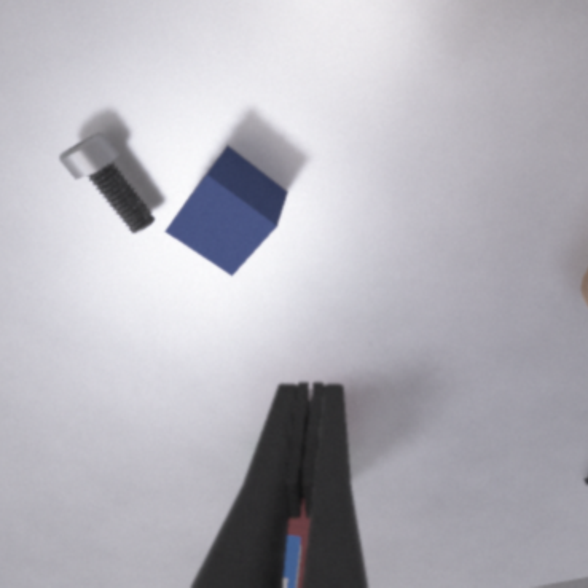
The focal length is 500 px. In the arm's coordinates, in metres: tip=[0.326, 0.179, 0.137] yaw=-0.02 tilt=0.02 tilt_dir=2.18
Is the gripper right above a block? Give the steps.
Block: pixel (228, 212)
Where the gripper would land: (337, 192)
Error right in the image ≈ -0.037 m
Error up in the image ≈ 0.005 m (measured in the arm's xy plane; from this camera angle, the point appears below the landing spot)
Image right, in the arm's axes = (cos(yaw), sin(yaw)) = (cos(-0.02), sin(-0.02)) = (1.000, -0.020)
Image up, in the arm's axes = (-sin(yaw), cos(yaw)) = (0.020, 1.000)
Move = error right * image right + error up * image up = -0.037 * (1.000, -0.020) + 0.005 * (0.020, 1.000) = (-0.037, 0.006) m
Target = tip + move = (0.326, 0.179) + (-0.037, 0.006) = (0.289, 0.185) m
Distance to move = sqrt((-0.037)^2 + 0.006^2) = 0.037 m
Lined up (within 0.02 m)? 0.037 >= 0.02, so no
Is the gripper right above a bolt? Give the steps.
Bolt: pixel (107, 180)
Where the gripper would land: (337, 192)
Error right in the image ≈ -0.085 m
Error up in the image ≈ 0.008 m
Image right, in the arm's axes = (cos(yaw), sin(yaw)) = (cos(-0.02), sin(-0.02)) = (1.000, -0.020)
Image up, in the arm's axes = (-sin(yaw), cos(yaw)) = (0.020, 1.000)
Move = error right * image right + error up * image up = -0.085 * (1.000, -0.020) + 0.008 * (0.020, 1.000) = (-0.085, 0.010) m
Target = tip + move = (0.326, 0.179) + (-0.085, 0.010) = (0.241, 0.189) m
Distance to move = sqrt((-0.085)^2 + 0.010^2) = 0.086 m
Lined up (within 0.02 m)? 0.086 >= 0.02, so no
